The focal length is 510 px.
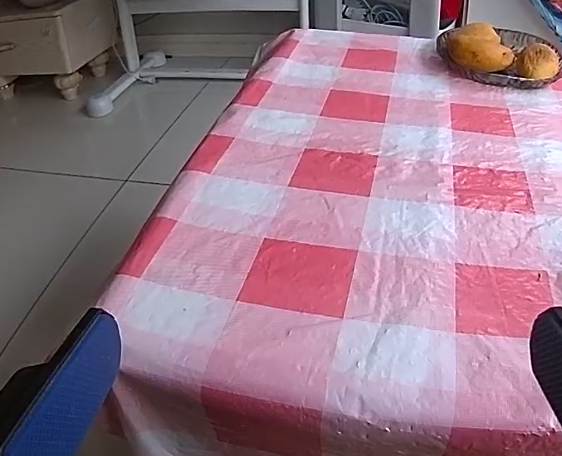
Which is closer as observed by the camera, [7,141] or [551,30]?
[551,30]

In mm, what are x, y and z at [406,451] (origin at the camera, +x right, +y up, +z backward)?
(55, -105, -216)

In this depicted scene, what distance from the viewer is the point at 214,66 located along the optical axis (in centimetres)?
159.3

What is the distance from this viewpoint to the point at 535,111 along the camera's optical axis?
42.3cm

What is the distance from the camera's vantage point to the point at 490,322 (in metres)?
0.244

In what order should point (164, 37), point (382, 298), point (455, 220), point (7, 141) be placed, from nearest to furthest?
1. point (382, 298)
2. point (455, 220)
3. point (7, 141)
4. point (164, 37)

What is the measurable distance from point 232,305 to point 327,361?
0.060 meters

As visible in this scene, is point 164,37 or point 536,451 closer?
point 536,451

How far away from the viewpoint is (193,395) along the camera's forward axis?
9.07 inches

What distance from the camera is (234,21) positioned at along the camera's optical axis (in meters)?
1.580

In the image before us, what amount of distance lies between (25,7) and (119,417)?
5.027 feet

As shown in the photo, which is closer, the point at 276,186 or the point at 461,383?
the point at 461,383

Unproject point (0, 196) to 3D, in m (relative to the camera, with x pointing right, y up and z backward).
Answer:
(-0.691, 0.060, -1.123)

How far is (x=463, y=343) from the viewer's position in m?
0.235

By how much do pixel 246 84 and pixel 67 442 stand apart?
43.2 cm

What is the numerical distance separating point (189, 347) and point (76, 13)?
4.790ft

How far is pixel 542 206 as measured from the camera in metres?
0.315

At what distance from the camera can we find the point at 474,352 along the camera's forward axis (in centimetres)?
23.0

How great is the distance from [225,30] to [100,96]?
1.593 feet

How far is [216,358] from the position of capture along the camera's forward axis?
23.6 centimetres

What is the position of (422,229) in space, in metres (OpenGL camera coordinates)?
(0.087, -0.002, -0.307)

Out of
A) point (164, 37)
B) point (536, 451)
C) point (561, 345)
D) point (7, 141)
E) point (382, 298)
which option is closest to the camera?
point (561, 345)

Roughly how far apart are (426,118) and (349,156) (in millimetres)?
92
